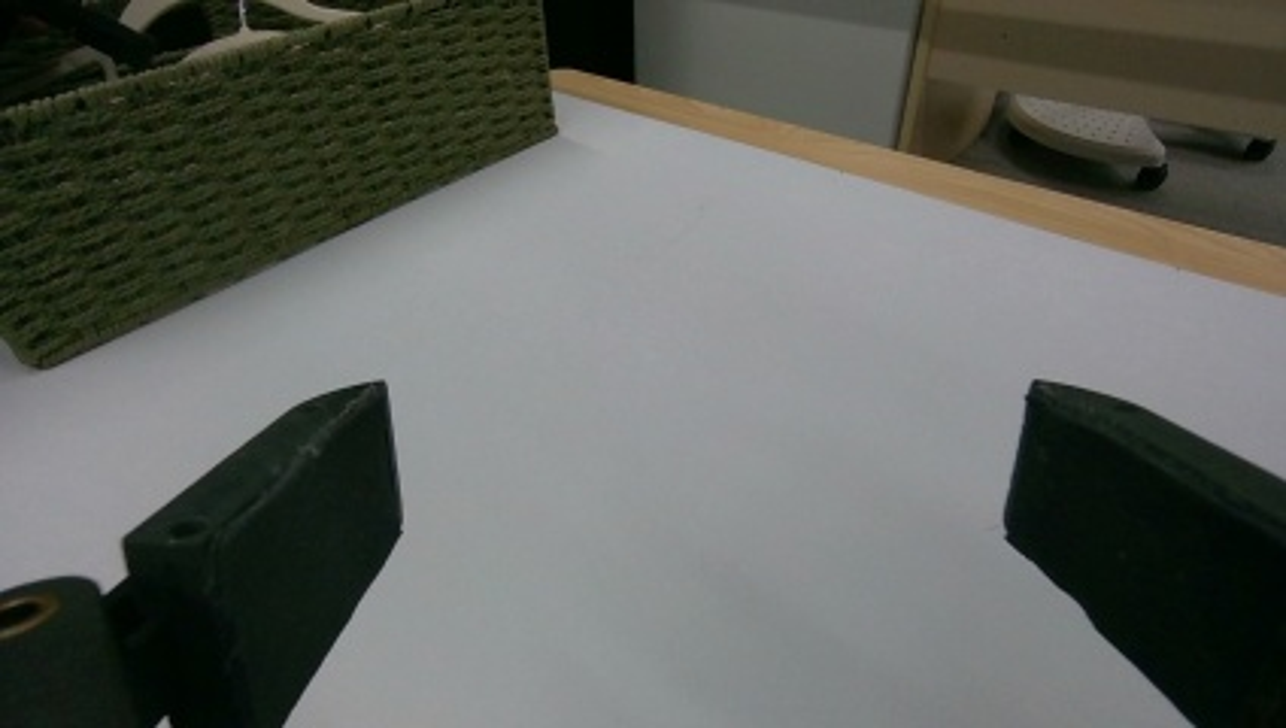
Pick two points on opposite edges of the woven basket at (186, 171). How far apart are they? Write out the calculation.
Actual size ≈ 11.5 cm
Edges: (238, 52), (293, 254)
Size in pixels = √((293 − 238)² + (254 − 52)²) = 209 px
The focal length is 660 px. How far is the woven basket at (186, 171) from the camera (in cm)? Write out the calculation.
Depth = focal length × actual size / size in pixels = 660 × 11.5 / 209 = 36.3 cm
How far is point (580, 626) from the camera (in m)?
0.221
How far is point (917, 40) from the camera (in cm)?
132.4
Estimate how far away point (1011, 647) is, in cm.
20.7
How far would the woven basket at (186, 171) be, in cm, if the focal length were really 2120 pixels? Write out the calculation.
Depth = focal length × actual size / size in pixels = 2120 × 11.5 / 209 = 116.7 cm
